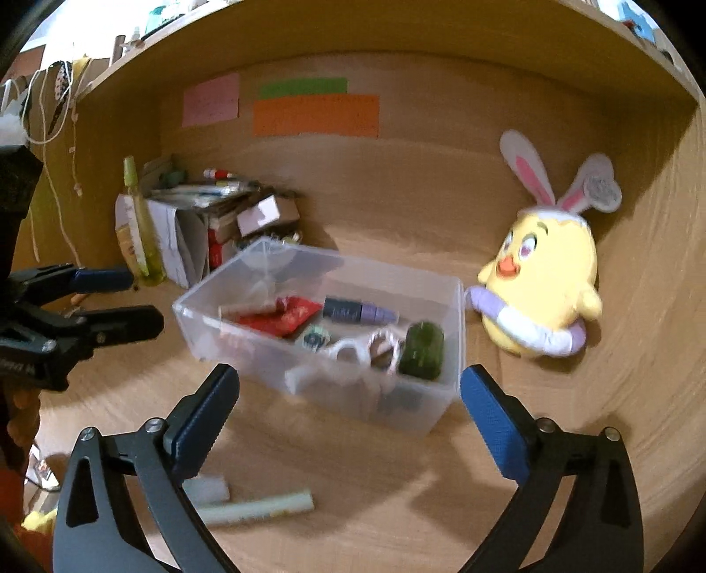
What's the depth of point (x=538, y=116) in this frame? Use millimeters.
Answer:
Approximately 237 mm.
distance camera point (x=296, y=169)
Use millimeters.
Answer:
I'd estimate 392 mm.
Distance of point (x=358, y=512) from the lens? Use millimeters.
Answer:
Somewhere near 152 mm.
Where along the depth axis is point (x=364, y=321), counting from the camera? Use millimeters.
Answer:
Looks like 320 mm.
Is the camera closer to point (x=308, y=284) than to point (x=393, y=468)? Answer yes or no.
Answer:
no
